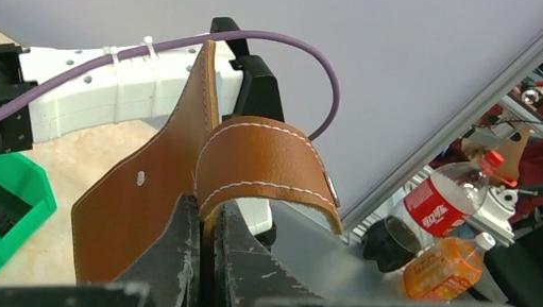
Depth-wise, of the point at x=291, y=208 and the point at x=241, y=37, the nearer is the point at x=241, y=37.
The estimated depth of the point at x=29, y=276 from the camera is fifty-six centimetres.
In the real scene, the point at x=106, y=108 and the point at x=369, y=124 are separated by sixty-eight centimetres, point to point.
From the look of it, the point at x=369, y=124 is ninety-six centimetres from the camera.
The distance of the point at x=291, y=208 from the point at x=241, y=37 is about sixty-four centimetres.
